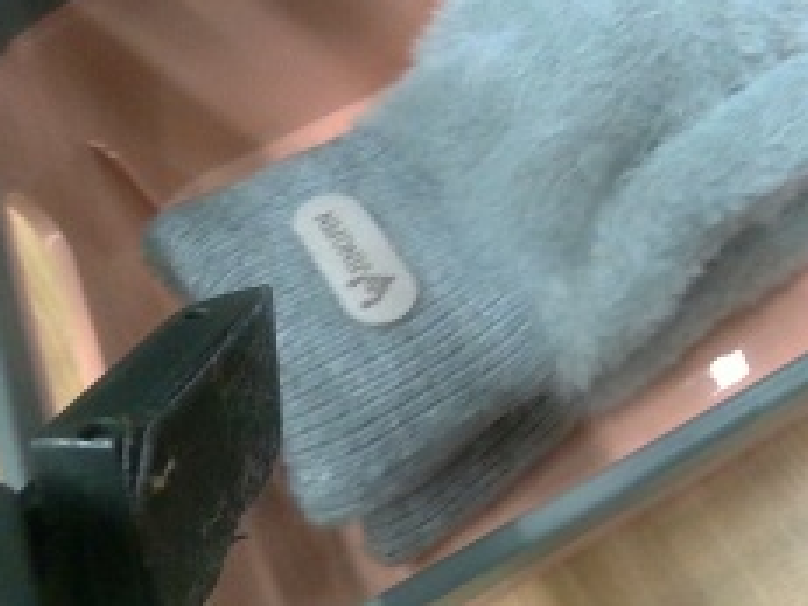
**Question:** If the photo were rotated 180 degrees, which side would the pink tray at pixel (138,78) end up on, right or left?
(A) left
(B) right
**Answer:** (B) right

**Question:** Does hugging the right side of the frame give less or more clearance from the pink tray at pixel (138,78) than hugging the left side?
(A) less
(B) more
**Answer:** (B) more

